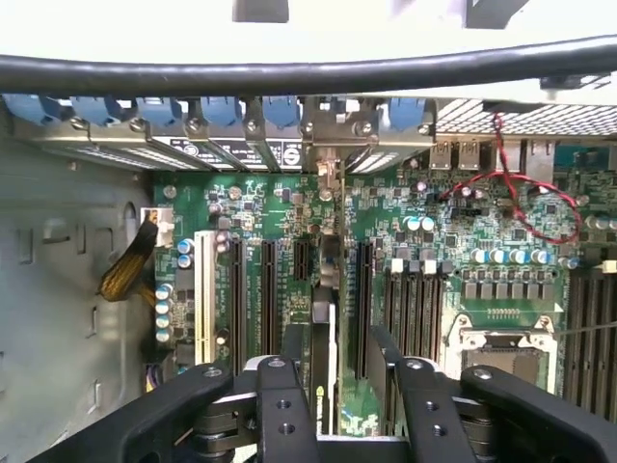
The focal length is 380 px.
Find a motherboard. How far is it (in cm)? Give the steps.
Pixel: (466, 288)
Opposite edges: (156, 309), (608, 280)
Span in pixels = sqrt((608 - 156)^2 + (309 - 280)^2) = 453 px
Physical span ≈ 29.7 cm
Distance from the camera = focal length * physical span / span in pixels = 380 * 29.7 / 453 = 24.9 cm
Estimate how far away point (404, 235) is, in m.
0.248
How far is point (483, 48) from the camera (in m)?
0.092
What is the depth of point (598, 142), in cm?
22.5
